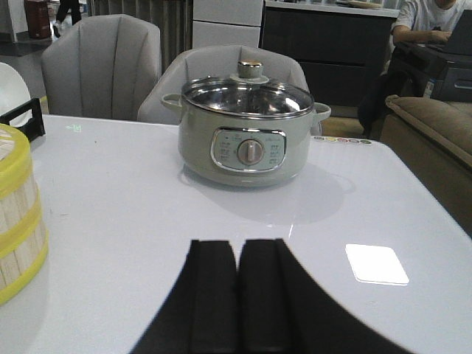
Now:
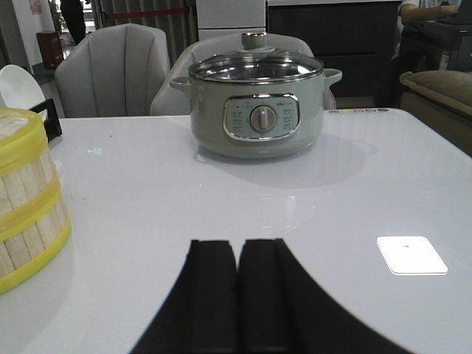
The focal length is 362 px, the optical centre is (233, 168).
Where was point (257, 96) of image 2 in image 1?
[247, 130]
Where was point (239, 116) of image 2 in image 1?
[227, 147]
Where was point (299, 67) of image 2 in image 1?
[290, 101]
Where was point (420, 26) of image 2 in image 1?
[409, 49]
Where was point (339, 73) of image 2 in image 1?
[328, 110]
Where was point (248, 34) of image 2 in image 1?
[244, 63]
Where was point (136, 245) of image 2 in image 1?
[112, 276]
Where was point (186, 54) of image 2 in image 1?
[179, 60]
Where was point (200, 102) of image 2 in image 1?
[190, 126]
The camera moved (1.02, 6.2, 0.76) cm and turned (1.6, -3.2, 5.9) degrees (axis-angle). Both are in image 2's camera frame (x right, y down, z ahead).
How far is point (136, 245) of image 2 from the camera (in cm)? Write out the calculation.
Same point in image 1: (112, 276)
Lens distortion: small
With the camera's turn undone = (112, 276) rotated by (-1.6, 3.2, -5.9) degrees = (145, 296)
Disparity in y = 296 − 245 = 51 px
Pixels from centre = 296 − 168 = 128 px
Depth = (focal length × move down − pixels from centre × move ahead) / disparity = (362 × 6.2 − 128 × 0.76) / 51 = (2244.4 − 97.28) / 51 = 2147.12 / 51 = 42.1 cm
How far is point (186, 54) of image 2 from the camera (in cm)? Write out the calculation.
Same point in image 1: (179, 60)
Lens distortion: small
With the camera's turn undone = (179, 60) rotated by (-1.6, 3.2, -5.9) degrees = (190, 77)
Disparity in y = 77 − 54 = 23 px
Pixels from centre = 77 − 168 = -91 px
Depth = (focal length × move down − pixels from centre × move ahead) / disparity = (362 × 6.2 − (-91) × 0.76) / 23 = (2244.4 − (-69.16)) / 23 = 2313.56 / 23 = 100.6 cm
